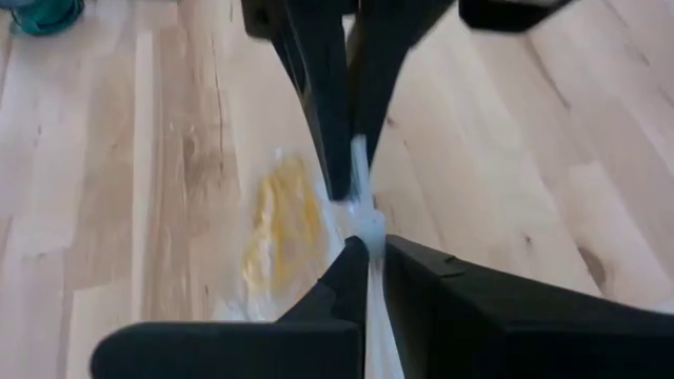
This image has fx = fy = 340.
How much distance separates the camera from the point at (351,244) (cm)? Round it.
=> 10cm
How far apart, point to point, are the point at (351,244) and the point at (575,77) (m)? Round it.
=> 0.29m
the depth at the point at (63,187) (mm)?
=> 281mm
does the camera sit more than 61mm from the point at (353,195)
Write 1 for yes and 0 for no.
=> 1
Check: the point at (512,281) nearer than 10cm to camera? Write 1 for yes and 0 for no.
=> 1
